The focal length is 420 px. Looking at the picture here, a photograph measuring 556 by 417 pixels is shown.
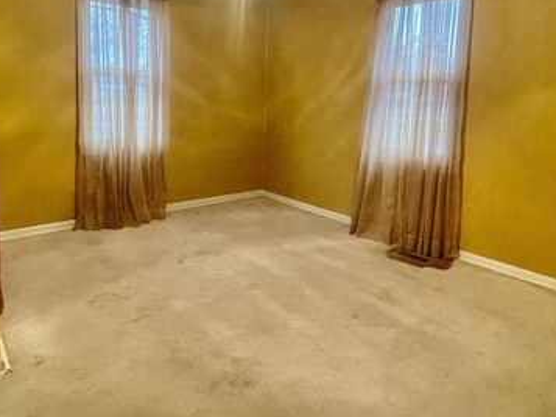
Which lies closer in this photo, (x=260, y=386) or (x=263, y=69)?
(x=260, y=386)

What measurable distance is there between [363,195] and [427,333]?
1648 mm

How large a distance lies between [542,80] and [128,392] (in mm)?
3047

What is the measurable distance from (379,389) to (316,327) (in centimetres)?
52

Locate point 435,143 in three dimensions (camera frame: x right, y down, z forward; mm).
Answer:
(1222, -528, 3337)

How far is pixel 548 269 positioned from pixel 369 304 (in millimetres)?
1327

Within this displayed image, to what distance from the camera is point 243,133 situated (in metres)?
4.82

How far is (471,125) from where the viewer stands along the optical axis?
320 cm

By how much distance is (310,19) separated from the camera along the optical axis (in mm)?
4175

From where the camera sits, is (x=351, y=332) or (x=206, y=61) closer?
(x=351, y=332)

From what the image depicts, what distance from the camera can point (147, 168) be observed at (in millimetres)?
3968

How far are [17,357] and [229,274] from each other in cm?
136

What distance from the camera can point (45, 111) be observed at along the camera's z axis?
336 cm

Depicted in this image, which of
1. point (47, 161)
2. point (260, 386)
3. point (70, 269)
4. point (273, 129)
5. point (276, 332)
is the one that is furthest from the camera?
point (273, 129)

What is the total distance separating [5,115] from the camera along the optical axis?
3.16 meters

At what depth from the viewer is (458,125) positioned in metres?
3.21

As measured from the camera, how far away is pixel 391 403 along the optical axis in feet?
6.13

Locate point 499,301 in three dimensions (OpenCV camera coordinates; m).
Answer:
(1.36, 0.55, 2.80)

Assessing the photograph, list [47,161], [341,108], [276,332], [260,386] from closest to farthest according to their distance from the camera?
[260,386], [276,332], [47,161], [341,108]

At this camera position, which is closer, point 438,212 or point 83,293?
point 83,293

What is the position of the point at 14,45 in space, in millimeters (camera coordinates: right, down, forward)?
(-2127, -1311, 3075)

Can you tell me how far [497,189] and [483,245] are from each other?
445mm

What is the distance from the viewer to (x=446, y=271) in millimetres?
3211
